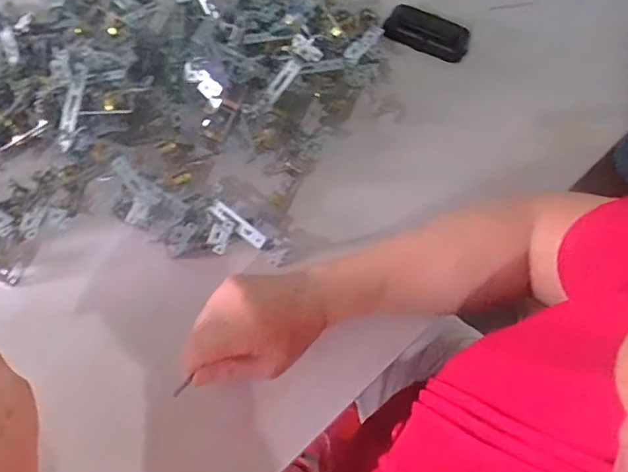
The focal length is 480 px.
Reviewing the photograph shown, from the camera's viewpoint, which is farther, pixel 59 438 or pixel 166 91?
pixel 166 91

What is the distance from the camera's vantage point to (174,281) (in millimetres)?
460

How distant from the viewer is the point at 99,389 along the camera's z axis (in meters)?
0.427

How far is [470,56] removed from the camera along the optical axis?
61.7cm

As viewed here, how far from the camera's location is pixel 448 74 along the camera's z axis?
61.6 cm

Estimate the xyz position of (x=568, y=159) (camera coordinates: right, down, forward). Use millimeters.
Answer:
(294, -89, 566)

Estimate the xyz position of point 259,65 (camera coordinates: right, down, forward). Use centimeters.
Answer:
(-6.3, -19.4, 53.3)

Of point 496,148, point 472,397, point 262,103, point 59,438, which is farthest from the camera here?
point 496,148

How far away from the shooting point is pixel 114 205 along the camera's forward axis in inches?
18.96

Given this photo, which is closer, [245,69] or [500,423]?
[500,423]

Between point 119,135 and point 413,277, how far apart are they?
339mm

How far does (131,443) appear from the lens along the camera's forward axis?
1.396ft

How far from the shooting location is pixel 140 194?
457 mm

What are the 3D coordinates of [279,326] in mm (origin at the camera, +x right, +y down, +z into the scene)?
(-29, 72, 385)

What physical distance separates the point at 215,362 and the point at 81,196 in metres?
0.254

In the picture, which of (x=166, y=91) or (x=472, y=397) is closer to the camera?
(x=472, y=397)

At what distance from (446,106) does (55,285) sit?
0.485m

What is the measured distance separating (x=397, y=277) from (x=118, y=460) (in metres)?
0.295

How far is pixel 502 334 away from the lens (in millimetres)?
319

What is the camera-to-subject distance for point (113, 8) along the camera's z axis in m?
0.582

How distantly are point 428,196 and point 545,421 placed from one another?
303 millimetres

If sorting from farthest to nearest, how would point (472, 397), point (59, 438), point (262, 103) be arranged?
point (262, 103) > point (59, 438) > point (472, 397)

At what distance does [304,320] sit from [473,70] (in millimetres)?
419
